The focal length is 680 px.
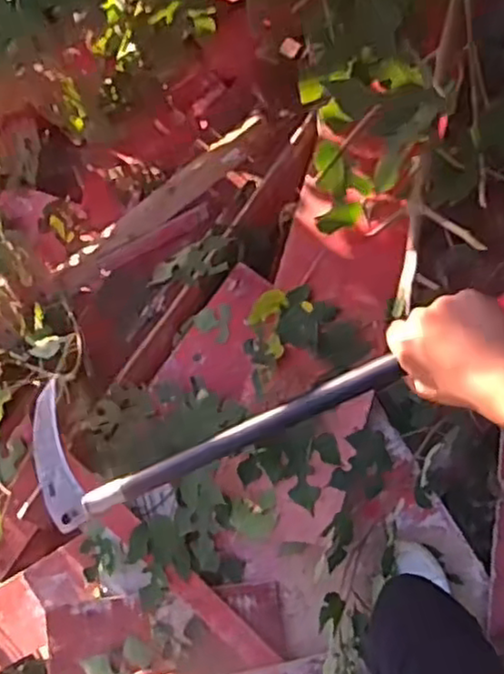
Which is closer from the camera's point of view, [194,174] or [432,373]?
[432,373]

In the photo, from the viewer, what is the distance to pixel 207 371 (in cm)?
148.4

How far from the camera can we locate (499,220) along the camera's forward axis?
58.27 inches

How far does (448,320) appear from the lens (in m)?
0.584

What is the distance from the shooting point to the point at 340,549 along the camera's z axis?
1264 millimetres

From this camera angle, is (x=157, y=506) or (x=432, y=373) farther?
(x=157, y=506)

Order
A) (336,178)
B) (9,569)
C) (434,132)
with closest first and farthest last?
(434,132) < (336,178) < (9,569)

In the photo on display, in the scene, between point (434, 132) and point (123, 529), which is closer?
point (434, 132)

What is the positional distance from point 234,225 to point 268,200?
117mm

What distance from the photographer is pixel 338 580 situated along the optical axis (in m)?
1.245

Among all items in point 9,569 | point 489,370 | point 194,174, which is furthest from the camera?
point 194,174

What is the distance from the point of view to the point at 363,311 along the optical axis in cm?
140.7

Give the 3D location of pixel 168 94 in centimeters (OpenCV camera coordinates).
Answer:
(-21.0, -60.2, 179.1)

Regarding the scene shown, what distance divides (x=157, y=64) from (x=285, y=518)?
1161 mm

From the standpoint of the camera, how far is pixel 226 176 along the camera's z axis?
5.423 ft

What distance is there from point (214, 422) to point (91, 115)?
94.4cm

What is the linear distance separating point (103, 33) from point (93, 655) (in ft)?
4.650

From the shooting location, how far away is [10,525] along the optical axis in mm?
1420

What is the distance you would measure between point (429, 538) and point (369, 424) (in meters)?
0.252

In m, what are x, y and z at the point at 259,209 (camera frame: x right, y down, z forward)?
(0.016, -0.280, 1.571)

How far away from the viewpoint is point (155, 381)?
147.8 centimetres

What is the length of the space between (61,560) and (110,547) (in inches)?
6.22

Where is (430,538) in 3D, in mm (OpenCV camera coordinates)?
(353, 398, 1305)
